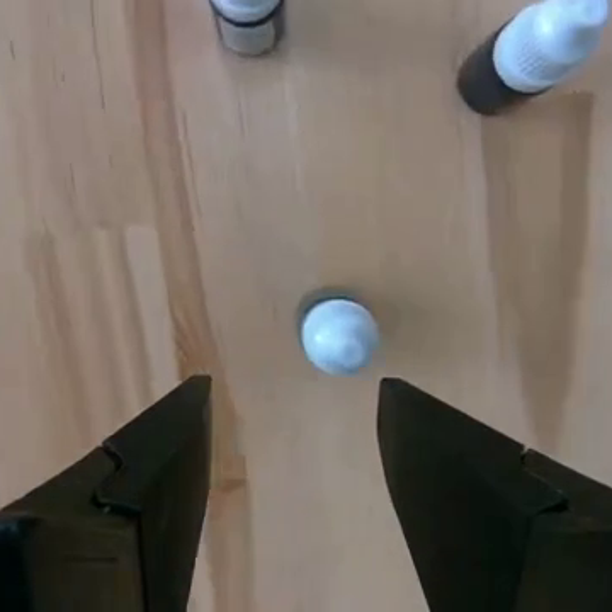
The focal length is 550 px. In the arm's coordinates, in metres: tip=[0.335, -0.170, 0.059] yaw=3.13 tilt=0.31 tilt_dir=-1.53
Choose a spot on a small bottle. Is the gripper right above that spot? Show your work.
Small bottle: pixel (543, 45)
Where the gripper would land: (292, 366)
Offset right in the picture ≈ 0.049 m
Offset up in the picture ≈ 0.073 m
Picture right, in the arm's axes = (cos(yaw), sin(yaw)) = (cos(3.13), sin(3.13)) = (-1.000, 0.012)
Picture up, in the arm's axes = (-sin(yaw), cos(yaw)) = (-0.012, -1.000)
Move = offset right · picture right + offset up · picture up = 0.049 · (-1.000, 0.012) + 0.073 · (-0.012, -1.000) = (-0.050, -0.072) m
Target = tip + move = (0.335, -0.170) + (-0.050, -0.072) = (0.285, -0.242) m
Distance to move = √((-0.050)² + (-0.072)²) = 0.088 m
Lined up (within 0.02 m)? 0.088 ≥ 0.02, so no
